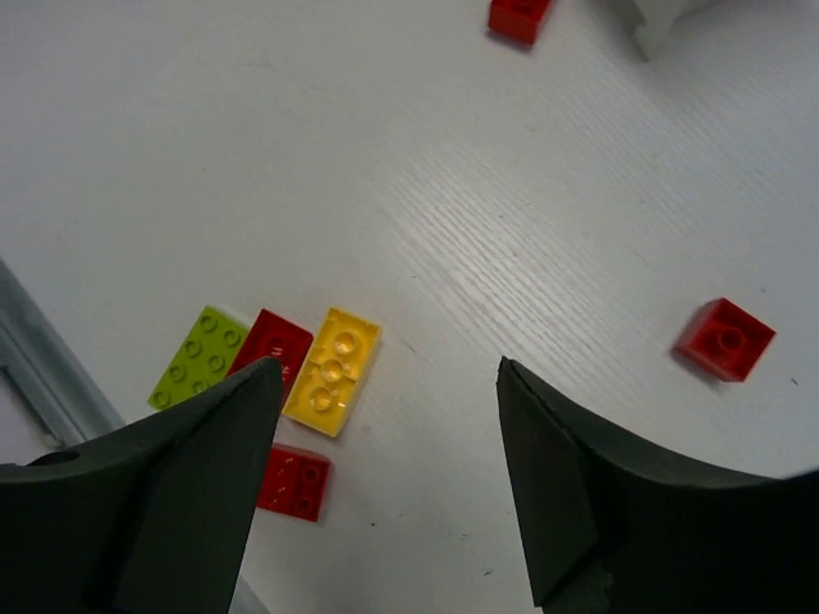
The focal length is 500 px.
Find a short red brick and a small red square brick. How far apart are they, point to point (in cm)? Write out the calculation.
Short red brick: pixel (293, 480), depth ≈ 26.5 cm
Small red square brick: pixel (724, 339), depth ≈ 26.1 cm
Difference in the image plane ≈ 23.9 cm
Depth difference = 26.5 - 26.1 = 0.4 cm
Straight-line distance = sqrt(difference in the image plane^2 + depth difference^2) = sqrt(23.9^2 + 0.4^2) = 23.9 cm
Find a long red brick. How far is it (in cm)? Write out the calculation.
Pixel: (270, 346)
Edge pixels: (245, 341), (300, 369)
Apparent span = sqrt((300 - 245)^2 + (369 - 341)^2) = 62 px
Physical span ≈ 3.5 cm
Depth = focal length * physical span / apparent span = 500 * 3.5 / 62 = 28.2 cm
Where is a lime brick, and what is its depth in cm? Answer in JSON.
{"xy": [198, 358], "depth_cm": 27.7}
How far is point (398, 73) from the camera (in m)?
0.313
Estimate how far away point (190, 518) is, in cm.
9.0
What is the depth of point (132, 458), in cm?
7.5
